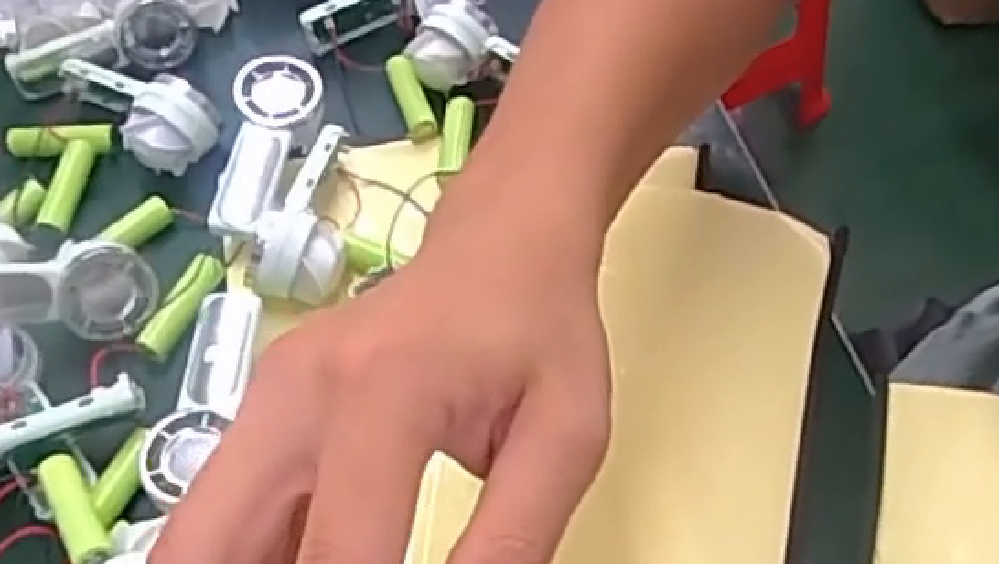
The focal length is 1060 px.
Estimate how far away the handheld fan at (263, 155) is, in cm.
48.8
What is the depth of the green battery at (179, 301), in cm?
45.5
